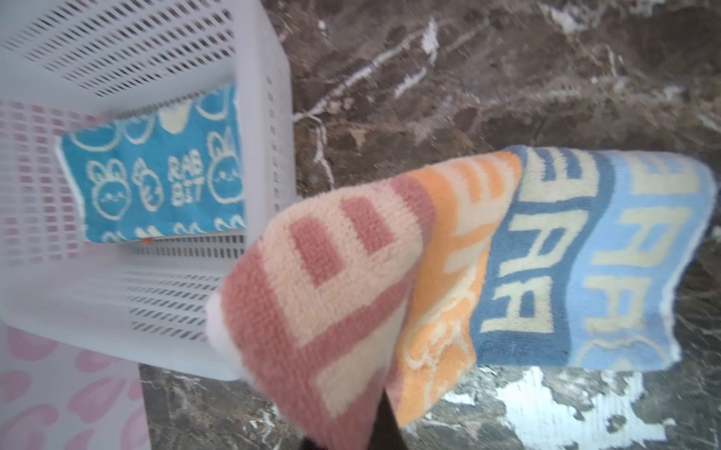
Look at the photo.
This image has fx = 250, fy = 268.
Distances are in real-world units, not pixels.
Euclidean the spot at pixel (267, 146)–the spot at pixel (75, 247): 33.1 cm
the spot at pixel (267, 146) depth estimate: 13.7 cm
depth at the spot at pixel (182, 171): 25.6 cm
the spot at pixel (88, 81) observed depth: 27.8 cm
the spot at pixel (75, 247) depth: 29.9 cm
depth of the spot at pixel (57, 223): 28.8 cm
distance to the spot at pixel (147, 305) minus distance to the spot at pixel (380, 259): 16.1 cm
the spot at pixel (182, 171) to the spot at pixel (88, 81) straight line: 15.6 cm
